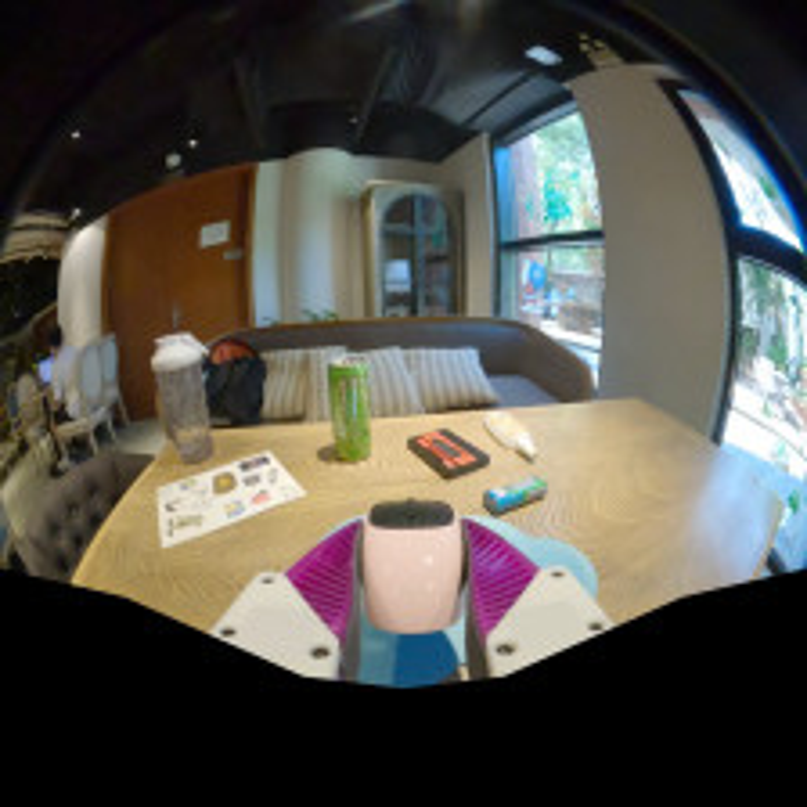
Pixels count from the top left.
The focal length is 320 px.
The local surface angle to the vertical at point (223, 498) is 89°.
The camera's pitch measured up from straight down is 69°.
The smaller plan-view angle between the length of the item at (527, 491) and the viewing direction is 73°.
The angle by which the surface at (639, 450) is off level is 0°.
